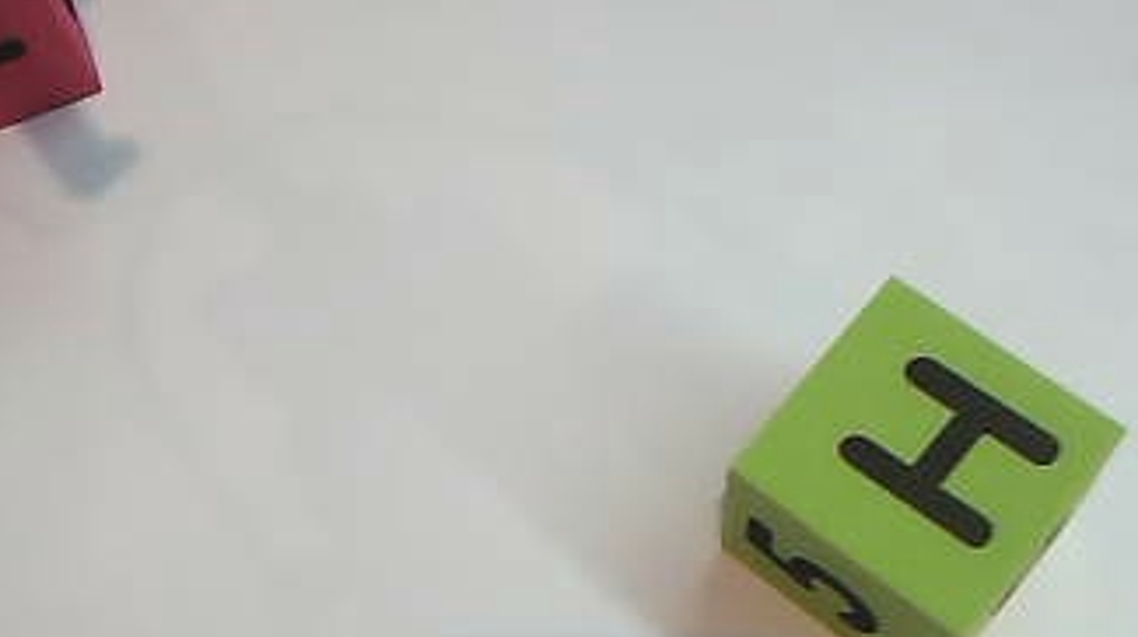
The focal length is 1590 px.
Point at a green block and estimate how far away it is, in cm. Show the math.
Position in the image: (919, 467)
Edge pixels: (812, 610), (1005, 352)
Size in the image = √((1005 − 812)² + (610 − 352)²) = 322 px
Actual size ≈ 6.3 cm
Distance from the camera = focal length × actual size / size in the image = 1590 × 6.3 / 322 = 31.1 cm
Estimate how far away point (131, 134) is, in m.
0.39
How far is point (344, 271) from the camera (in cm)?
37.3
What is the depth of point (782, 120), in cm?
37.4
